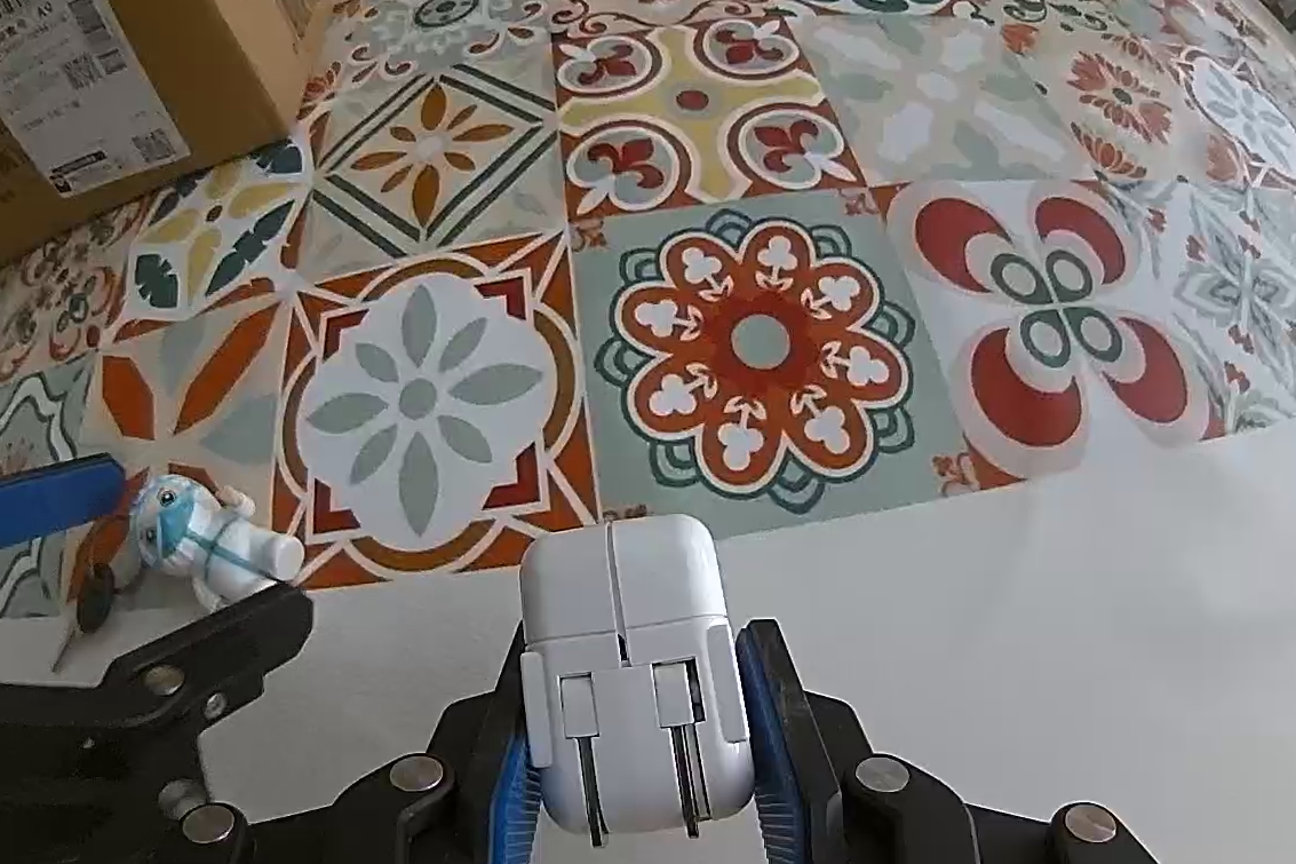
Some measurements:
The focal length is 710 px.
> which one closer to camera, the cardboard box located at <124, 26> or the white power adapter?
The white power adapter.
> Quick one: is the white power adapter under 60 mm wide?
Yes.
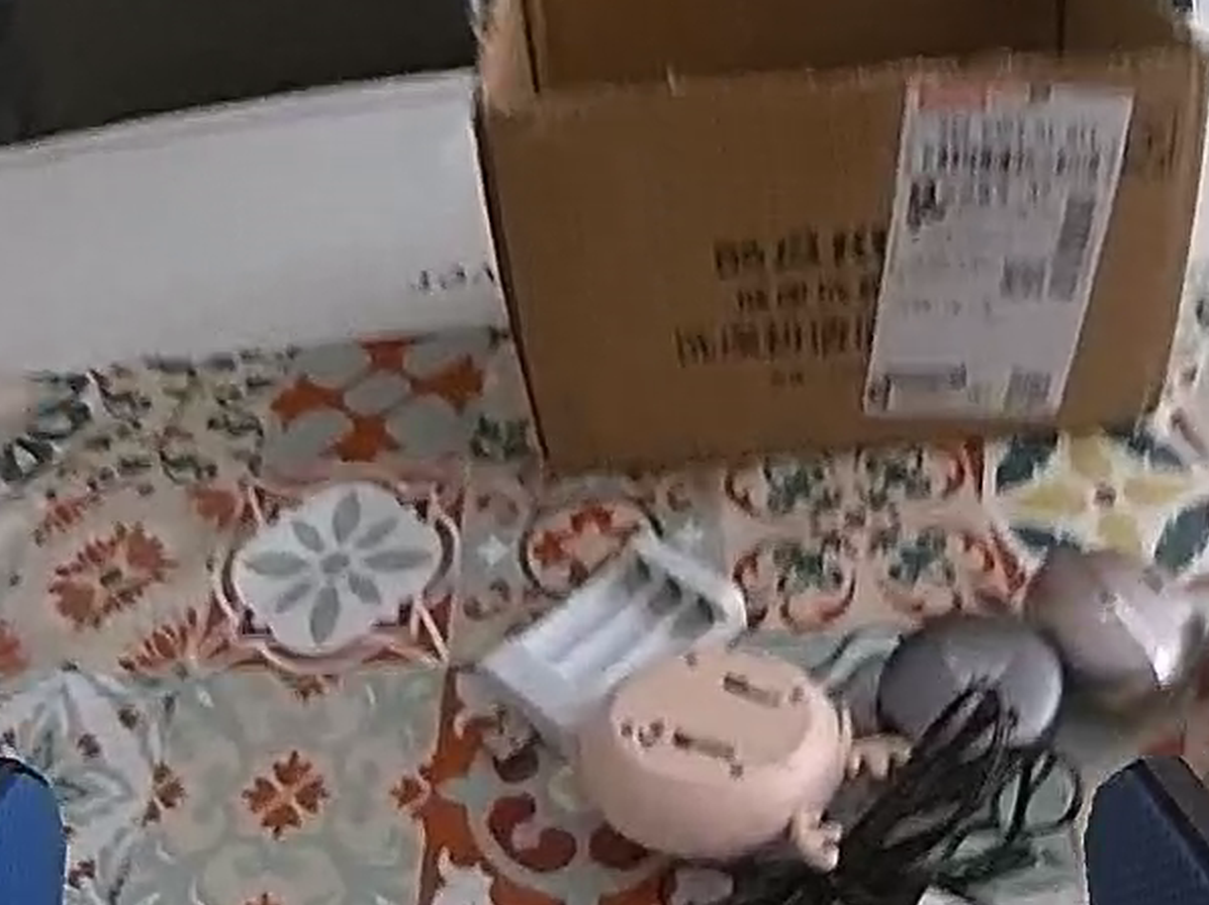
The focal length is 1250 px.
> which one closer to camera, the cardboard box or the pink round gadget?
The pink round gadget.
> Quick one: is the pink round gadget under 100 mm wide?
Yes.
